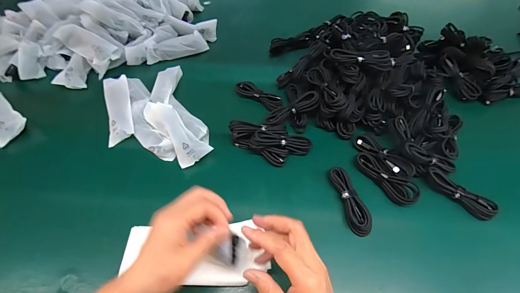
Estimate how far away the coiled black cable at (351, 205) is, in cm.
42.2
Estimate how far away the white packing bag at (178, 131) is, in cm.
47.8
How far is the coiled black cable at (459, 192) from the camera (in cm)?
42.6
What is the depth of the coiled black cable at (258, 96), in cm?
54.8
